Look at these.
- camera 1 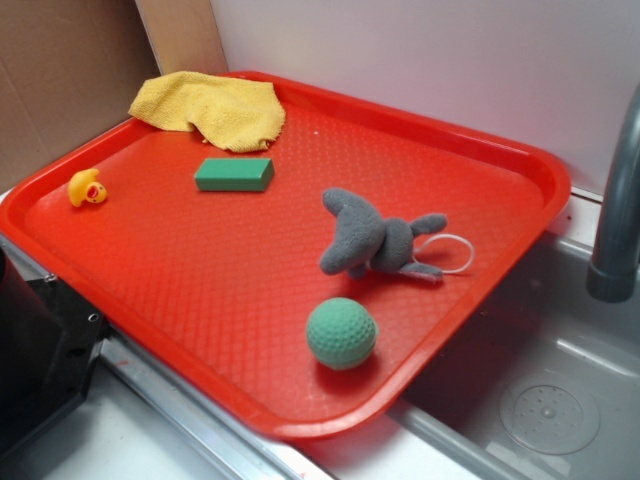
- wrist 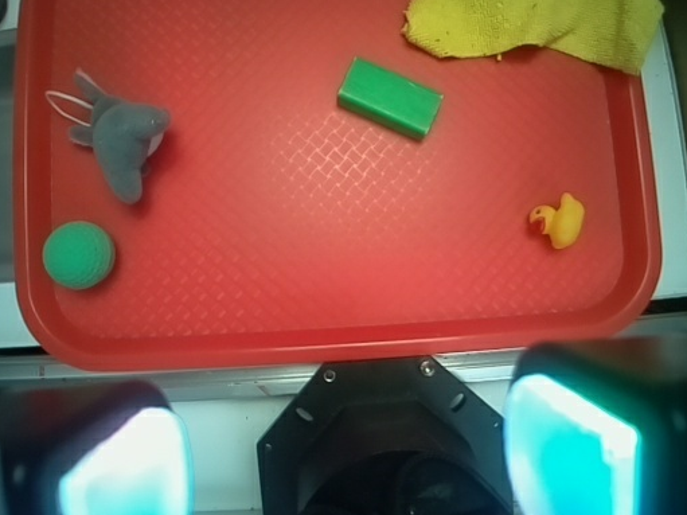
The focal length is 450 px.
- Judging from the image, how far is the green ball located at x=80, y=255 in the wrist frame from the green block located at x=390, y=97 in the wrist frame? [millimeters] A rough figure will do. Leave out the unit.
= 207
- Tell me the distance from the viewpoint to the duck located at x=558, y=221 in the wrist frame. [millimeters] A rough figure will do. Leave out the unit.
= 260
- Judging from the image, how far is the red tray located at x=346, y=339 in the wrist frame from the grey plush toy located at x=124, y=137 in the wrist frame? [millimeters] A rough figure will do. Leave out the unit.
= 168
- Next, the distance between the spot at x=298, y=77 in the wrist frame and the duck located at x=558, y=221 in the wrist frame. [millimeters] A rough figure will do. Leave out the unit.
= 185
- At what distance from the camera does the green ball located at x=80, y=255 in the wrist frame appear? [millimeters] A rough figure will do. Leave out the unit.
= 254
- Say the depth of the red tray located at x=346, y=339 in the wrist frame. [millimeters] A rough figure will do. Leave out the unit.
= 267
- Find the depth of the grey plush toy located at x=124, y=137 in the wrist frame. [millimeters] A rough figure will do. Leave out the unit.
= 235
